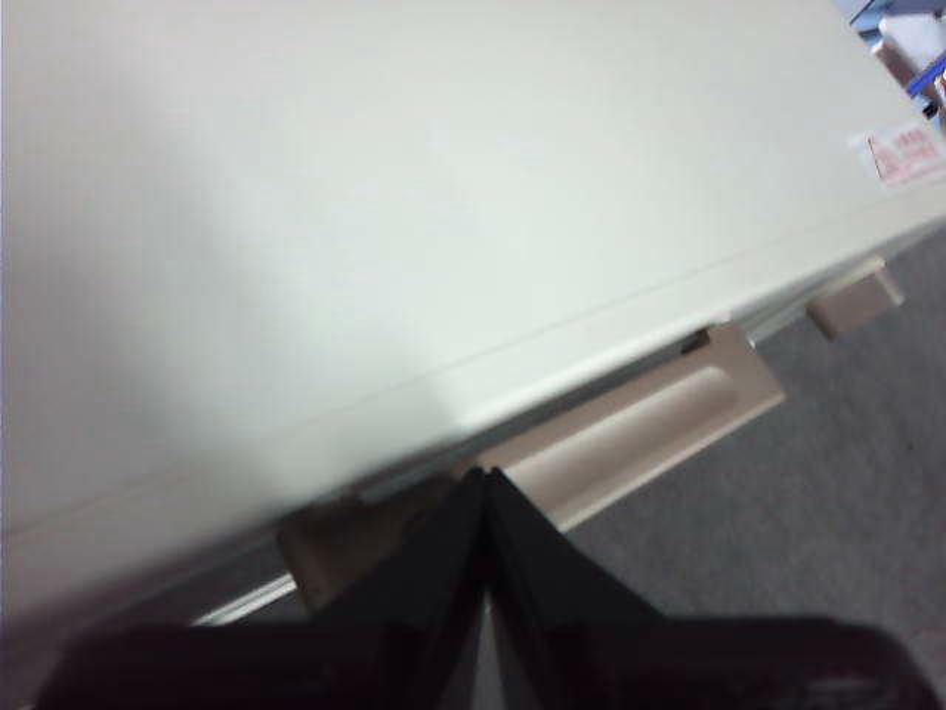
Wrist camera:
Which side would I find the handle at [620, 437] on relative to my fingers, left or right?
right
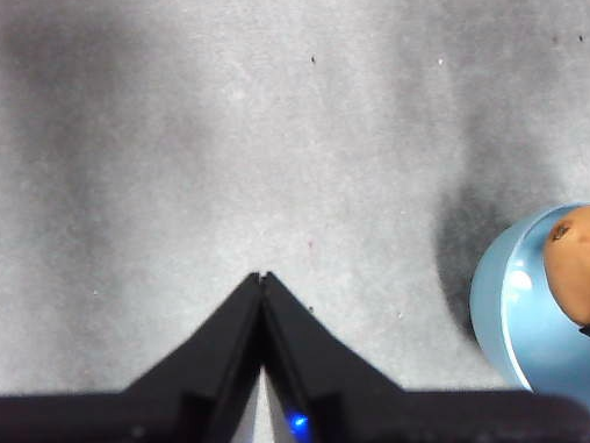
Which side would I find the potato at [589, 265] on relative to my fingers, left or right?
right
